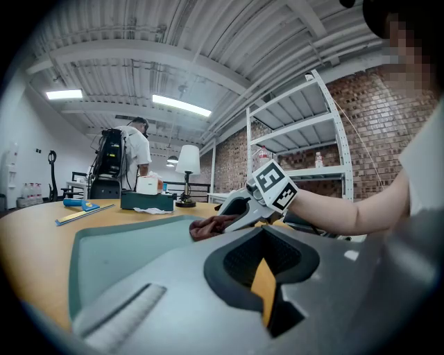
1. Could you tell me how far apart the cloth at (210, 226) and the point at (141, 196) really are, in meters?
about 0.372 m
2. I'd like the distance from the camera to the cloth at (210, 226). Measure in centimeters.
about 21.5 cm
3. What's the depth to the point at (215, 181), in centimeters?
about 342.2 cm
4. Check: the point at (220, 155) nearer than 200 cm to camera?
no
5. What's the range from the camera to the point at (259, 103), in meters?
about 1.880 m
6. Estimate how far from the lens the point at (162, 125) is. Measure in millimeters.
about 3287 mm
